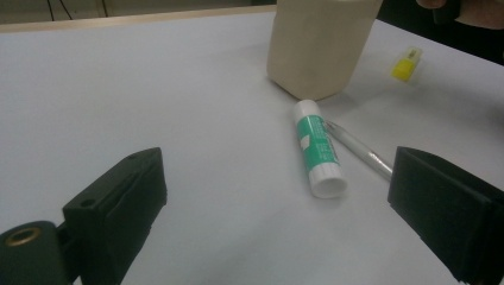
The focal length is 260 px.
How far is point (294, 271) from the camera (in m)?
0.153
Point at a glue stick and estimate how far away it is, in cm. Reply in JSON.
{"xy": [319, 152], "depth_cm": 19.6}
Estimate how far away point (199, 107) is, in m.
0.258
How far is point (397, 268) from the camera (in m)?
0.162
